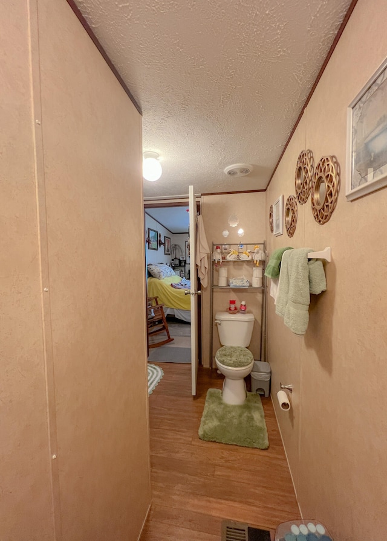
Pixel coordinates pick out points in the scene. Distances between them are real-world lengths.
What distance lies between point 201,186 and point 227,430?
2.31 meters

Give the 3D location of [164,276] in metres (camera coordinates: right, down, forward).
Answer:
(-0.63, 0.14, 4.38)

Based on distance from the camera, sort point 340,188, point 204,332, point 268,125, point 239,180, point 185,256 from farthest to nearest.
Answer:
point 185,256 → point 204,332 → point 239,180 → point 268,125 → point 340,188

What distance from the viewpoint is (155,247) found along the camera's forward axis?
5062 millimetres

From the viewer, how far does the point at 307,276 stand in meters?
0.90

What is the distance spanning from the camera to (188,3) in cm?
64

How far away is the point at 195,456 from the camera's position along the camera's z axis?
4.78 feet

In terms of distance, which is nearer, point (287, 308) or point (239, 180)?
point (287, 308)

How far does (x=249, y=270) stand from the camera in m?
2.46

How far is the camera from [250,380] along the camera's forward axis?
7.65 ft

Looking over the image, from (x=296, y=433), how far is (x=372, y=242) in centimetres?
122

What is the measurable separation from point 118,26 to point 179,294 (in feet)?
11.8

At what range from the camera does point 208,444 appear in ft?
5.06

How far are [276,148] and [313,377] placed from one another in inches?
59.2

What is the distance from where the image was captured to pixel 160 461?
143 centimetres

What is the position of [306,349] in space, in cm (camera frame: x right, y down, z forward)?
(59, 42, 107)

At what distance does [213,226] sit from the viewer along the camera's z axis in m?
2.51

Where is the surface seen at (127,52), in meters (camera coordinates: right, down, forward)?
(-0.26, -0.85, 0.80)

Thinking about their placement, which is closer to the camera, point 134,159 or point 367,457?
point 367,457

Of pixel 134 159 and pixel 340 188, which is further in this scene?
pixel 134 159

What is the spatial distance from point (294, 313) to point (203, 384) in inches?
70.8

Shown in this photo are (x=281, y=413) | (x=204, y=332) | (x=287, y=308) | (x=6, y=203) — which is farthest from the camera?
(x=204, y=332)

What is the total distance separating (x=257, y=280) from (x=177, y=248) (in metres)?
4.66
